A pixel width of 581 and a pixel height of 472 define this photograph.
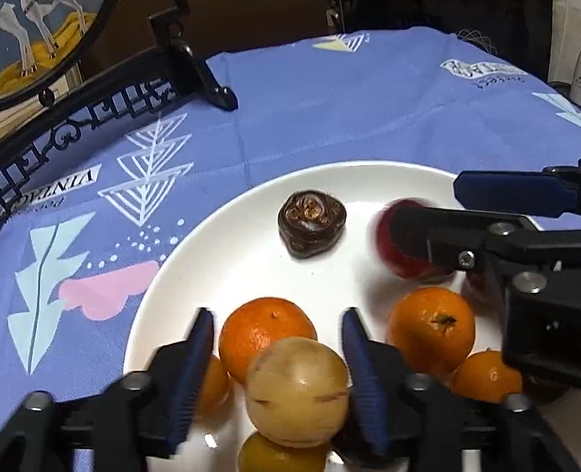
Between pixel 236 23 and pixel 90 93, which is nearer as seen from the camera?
pixel 90 93

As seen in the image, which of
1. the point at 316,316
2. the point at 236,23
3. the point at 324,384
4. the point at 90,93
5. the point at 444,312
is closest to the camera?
the point at 324,384

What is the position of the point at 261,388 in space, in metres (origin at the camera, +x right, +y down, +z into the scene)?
(-0.010, 0.053, 0.110)

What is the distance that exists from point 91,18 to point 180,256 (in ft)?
0.99

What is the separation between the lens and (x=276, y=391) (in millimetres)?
107

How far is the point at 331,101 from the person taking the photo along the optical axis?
360 mm

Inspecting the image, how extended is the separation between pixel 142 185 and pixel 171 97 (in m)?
0.17

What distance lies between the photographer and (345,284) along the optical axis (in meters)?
0.20

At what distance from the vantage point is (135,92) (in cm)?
36.3

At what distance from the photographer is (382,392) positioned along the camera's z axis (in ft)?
0.25

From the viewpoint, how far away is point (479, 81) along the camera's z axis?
352 mm

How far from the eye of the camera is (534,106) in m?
0.30

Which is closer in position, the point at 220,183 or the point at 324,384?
the point at 324,384

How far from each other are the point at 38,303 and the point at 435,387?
288 mm

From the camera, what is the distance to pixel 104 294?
0.22m

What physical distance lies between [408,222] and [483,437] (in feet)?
0.24

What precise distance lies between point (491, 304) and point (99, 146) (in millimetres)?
433

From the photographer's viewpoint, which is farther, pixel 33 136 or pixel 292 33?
pixel 292 33

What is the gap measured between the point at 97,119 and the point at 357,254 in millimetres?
338

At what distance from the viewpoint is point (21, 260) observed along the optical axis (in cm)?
26.0

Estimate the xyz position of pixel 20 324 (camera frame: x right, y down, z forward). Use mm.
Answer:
(-226, 75, 212)

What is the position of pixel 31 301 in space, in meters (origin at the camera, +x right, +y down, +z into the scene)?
(-0.221, 0.057, 0.226)

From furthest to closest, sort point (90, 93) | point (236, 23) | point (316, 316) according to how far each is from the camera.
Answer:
point (236, 23), point (90, 93), point (316, 316)
